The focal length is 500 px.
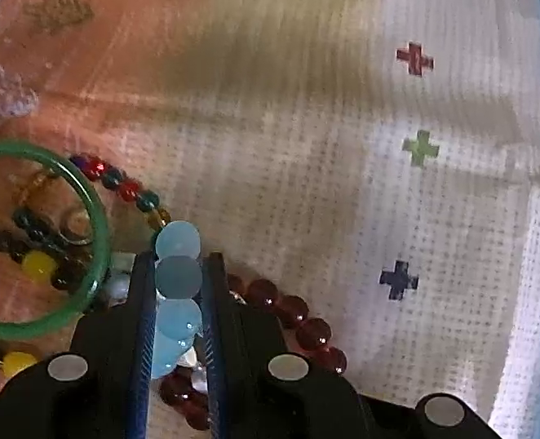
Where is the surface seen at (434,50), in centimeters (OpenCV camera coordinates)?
(8.6, -8.2, 23.6)

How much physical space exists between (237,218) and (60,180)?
0.079 metres

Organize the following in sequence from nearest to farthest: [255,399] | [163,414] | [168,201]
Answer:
1. [255,399]
2. [163,414]
3. [168,201]

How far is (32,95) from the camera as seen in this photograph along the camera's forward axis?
20.2 centimetres

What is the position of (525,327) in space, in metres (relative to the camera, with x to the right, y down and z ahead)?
(0.112, 0.049, 0.195)

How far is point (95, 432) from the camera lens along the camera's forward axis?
0.067m

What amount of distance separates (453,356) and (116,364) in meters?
0.153

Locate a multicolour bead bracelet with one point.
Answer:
[134, 192]

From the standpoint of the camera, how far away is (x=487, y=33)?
0.241m

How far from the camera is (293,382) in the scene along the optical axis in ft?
0.253

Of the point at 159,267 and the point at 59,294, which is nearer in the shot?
the point at 159,267

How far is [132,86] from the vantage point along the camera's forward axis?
8.35 inches

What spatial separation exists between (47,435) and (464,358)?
0.172 meters

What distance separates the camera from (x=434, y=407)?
70mm

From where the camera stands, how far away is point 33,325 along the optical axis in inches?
6.99

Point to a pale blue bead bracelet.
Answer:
(174, 277)

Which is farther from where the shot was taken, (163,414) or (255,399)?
(163,414)

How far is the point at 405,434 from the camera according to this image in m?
0.072

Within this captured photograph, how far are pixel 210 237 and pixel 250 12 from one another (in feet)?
0.379

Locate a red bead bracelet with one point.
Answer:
(296, 314)
